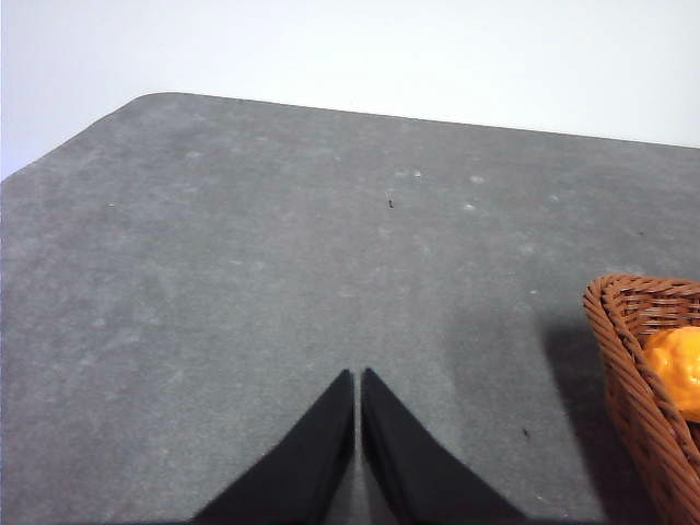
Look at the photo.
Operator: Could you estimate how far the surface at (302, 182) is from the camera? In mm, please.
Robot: 505
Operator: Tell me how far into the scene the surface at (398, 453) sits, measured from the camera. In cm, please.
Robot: 8.5
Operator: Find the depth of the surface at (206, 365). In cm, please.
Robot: 28.4
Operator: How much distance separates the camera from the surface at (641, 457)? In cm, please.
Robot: 23.2
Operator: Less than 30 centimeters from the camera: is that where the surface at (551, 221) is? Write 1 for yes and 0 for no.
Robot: 0
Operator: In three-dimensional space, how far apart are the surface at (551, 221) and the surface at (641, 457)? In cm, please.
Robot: 28.9
